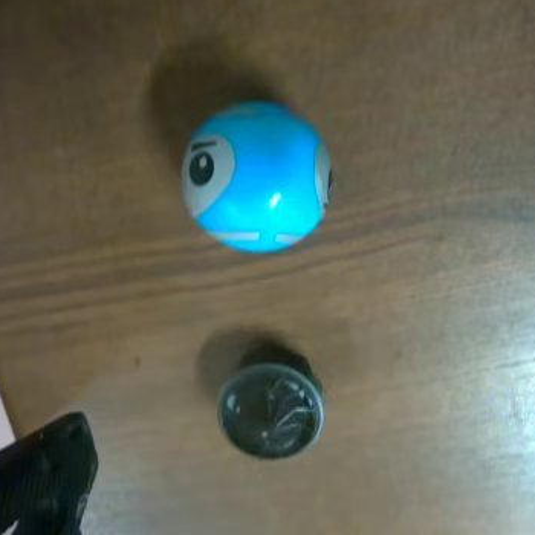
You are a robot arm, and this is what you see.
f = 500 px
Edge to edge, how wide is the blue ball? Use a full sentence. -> The estimated width of the blue ball is 57 millimeters.
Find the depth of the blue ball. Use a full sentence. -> In this image, the depth of the blue ball is roughly 178 millimeters.
